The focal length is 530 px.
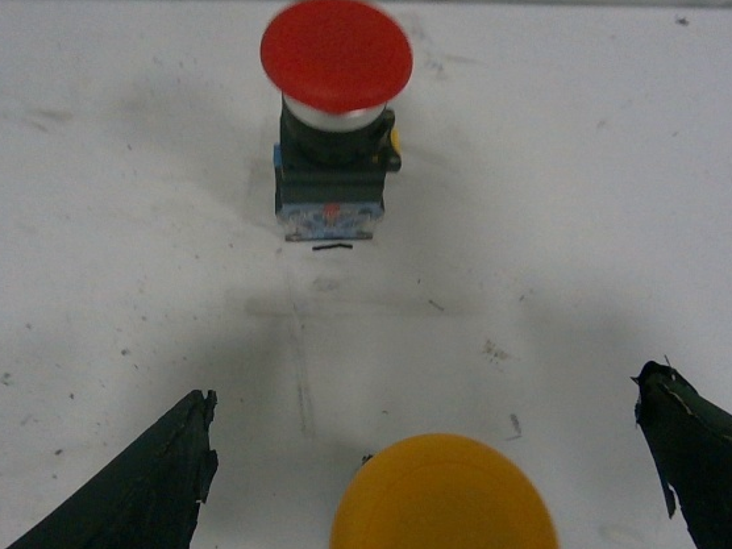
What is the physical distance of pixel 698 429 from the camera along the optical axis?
0.282 feet

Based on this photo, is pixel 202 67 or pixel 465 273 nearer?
pixel 465 273

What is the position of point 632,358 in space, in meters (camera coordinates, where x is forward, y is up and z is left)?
(0.185, -0.030, -0.094)

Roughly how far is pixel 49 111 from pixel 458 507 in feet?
0.70

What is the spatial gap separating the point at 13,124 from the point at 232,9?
0.350 feet

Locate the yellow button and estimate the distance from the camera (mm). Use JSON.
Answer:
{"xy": [446, 512], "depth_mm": 84}

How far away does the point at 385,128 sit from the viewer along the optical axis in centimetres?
15.0

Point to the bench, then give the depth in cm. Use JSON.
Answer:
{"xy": [99, 216], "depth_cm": 18.8}

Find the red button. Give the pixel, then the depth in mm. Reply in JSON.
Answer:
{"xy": [337, 107], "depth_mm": 129}

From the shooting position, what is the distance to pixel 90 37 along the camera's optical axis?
226 mm

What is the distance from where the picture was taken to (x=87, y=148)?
0.20 meters

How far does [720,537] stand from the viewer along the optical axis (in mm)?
83

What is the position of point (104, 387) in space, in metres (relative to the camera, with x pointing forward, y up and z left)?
(0.162, -0.035, 0.082)

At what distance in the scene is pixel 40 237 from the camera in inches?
7.16

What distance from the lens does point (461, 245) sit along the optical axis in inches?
7.79

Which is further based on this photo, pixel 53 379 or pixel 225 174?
pixel 225 174

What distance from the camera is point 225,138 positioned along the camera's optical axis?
0.21 meters

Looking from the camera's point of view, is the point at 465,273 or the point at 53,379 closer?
the point at 53,379

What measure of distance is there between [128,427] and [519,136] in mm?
186

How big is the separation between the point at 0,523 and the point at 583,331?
0.19 meters
